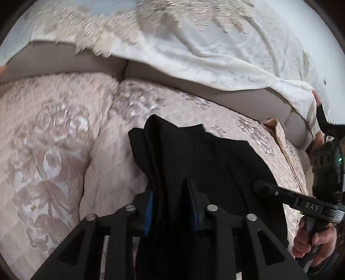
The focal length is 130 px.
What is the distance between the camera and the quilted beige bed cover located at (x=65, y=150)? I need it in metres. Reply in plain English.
0.136m or so.
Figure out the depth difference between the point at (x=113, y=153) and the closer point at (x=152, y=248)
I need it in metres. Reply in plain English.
Around 0.087m deeper.
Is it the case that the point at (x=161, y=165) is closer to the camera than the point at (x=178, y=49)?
yes
